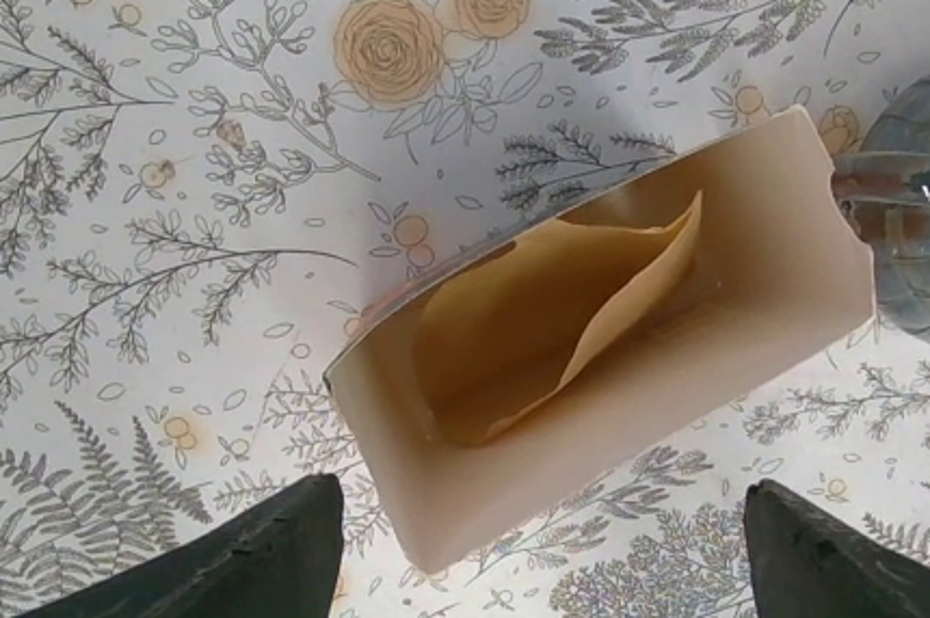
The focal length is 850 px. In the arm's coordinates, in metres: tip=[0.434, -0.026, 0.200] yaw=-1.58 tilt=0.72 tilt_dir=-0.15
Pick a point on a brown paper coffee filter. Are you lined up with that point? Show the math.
Brown paper coffee filter: at (511, 327)
Spot straight below the gripper: (487, 370)
Gap right in the image ≈ 0.008 m
Gap up in the image ≈ 0.017 m
Image right, in the arm's axes = (cos(yaw), sin(yaw)) = (cos(-1.58), sin(-1.58)) = (-0.009, -1.000)
Image up, in the arm's axes = (-sin(yaw), cos(yaw)) = (1.000, -0.009)
Move = gap right × image right + gap up × image up = 0.008 × (-0.009, -1.000) + 0.017 × (1.000, -0.009) = (0.017, -0.008) m
Goal = tip + move = (0.434, -0.026) + (0.017, -0.008) = (0.451, -0.034) m
Distance to move = √(0.017² + (-0.008)²) = 0.019 m
Lined up (within 0.02 m)? 0.019 < 0.02, so yes
